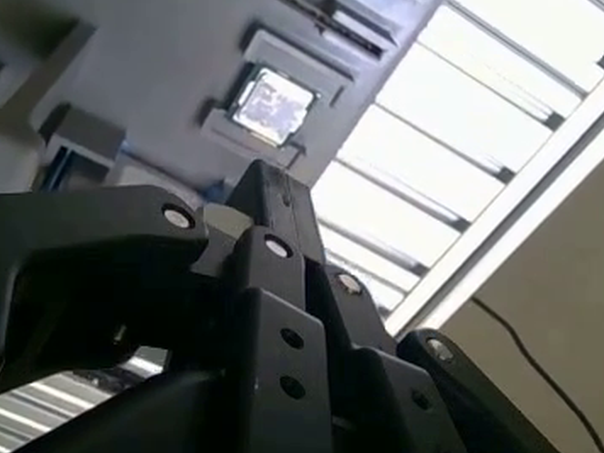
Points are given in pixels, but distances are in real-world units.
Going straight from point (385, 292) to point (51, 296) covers 36.0cm.
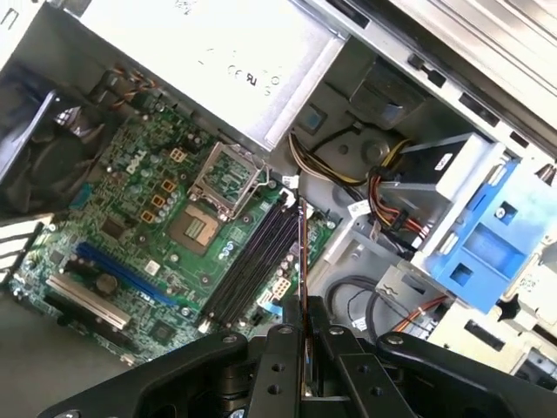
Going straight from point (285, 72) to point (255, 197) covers 16.0cm.
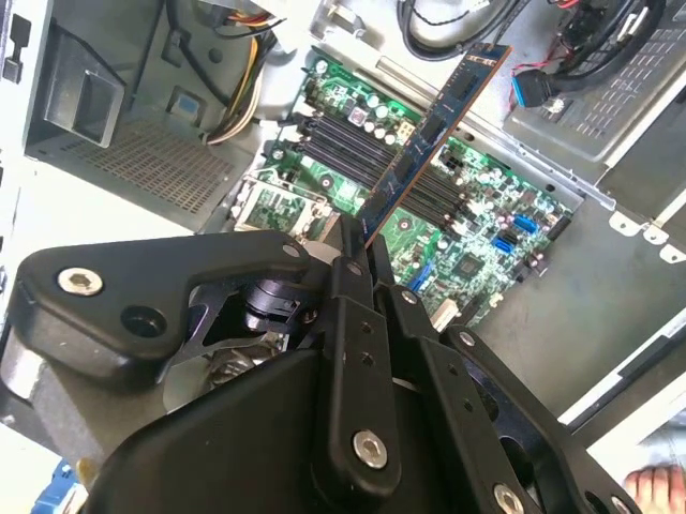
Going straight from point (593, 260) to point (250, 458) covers 32.9cm.
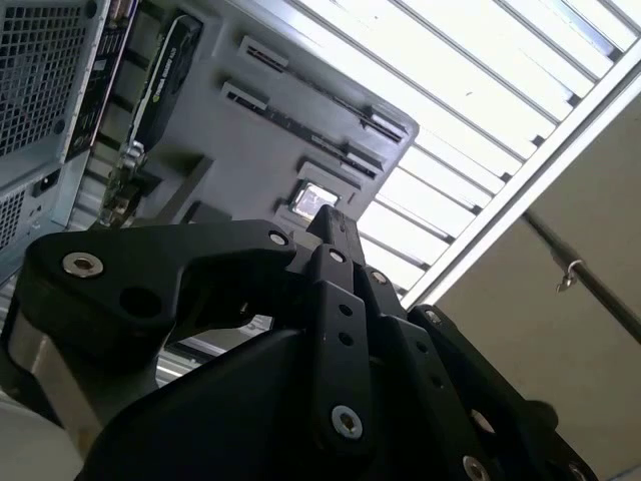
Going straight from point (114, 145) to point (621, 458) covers 261.1cm.
